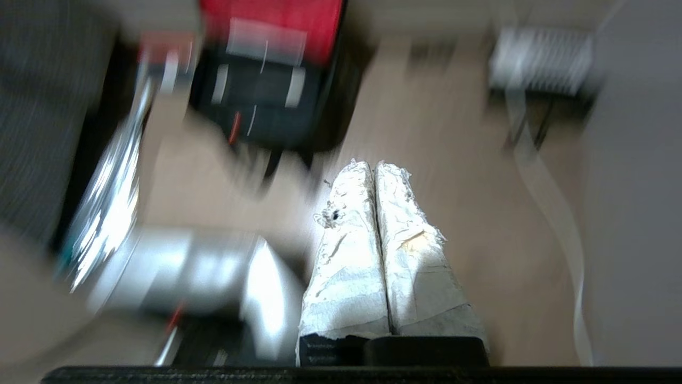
the surface at 299,227 depth (metres): 0.812
sensor-to-surface at 488,223 distance (metres): 0.755
spatial distance the surface at 299,227 to the surface at 488,223 (metres): 0.426
the surface at 270,193 range from camera (metres): 0.839
